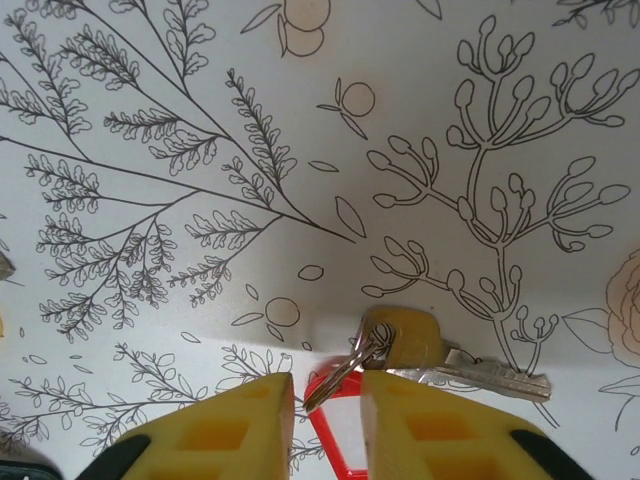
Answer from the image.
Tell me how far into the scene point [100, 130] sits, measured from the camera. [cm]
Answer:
8.9 cm
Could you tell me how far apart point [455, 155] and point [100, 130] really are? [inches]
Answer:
3.2 in
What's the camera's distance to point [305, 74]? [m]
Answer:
0.081 m
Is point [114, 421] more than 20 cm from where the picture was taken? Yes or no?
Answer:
no
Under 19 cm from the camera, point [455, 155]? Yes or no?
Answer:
yes
